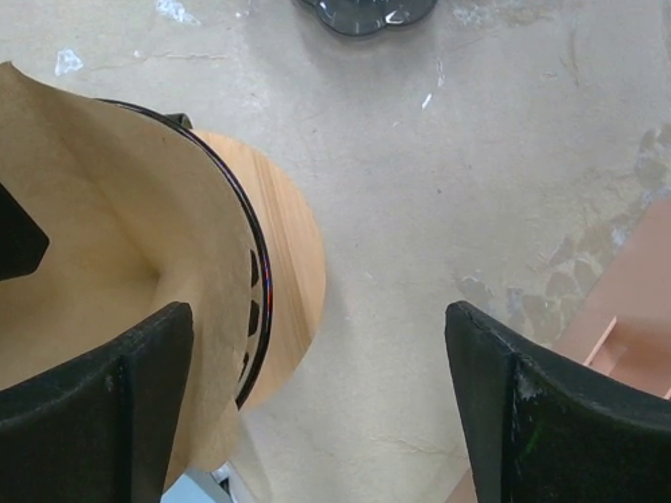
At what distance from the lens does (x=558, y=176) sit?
310 mm

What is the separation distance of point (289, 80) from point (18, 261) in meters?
0.209

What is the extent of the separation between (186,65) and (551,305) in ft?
0.840

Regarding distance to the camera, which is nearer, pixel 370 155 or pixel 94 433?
pixel 94 433

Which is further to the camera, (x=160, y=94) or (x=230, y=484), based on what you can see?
(x=160, y=94)

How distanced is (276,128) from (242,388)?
0.205 metres

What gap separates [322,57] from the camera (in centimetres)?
31.2

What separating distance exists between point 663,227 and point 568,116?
8.3 centimetres

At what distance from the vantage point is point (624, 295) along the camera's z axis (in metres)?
0.271

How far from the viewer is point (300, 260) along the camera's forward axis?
0.692ft

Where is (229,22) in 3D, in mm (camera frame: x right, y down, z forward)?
(-63, -136, 312)

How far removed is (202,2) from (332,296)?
0.629 feet

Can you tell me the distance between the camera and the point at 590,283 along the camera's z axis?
0.307 metres

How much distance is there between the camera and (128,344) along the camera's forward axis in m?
0.108

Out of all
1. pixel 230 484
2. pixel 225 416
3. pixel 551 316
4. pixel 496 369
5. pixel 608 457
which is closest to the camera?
pixel 608 457

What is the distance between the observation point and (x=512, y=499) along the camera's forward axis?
0.098 m

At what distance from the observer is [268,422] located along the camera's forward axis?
300 millimetres

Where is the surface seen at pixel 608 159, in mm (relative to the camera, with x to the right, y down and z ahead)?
(159, -54, 311)

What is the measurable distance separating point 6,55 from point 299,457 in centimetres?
29.5

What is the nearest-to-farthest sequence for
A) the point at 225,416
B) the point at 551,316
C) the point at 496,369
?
the point at 496,369 < the point at 225,416 < the point at 551,316

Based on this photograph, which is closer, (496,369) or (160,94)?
(496,369)

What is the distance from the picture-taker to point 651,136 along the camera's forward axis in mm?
312

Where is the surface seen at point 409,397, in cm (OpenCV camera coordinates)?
(4.2, 8.3, 30.2)
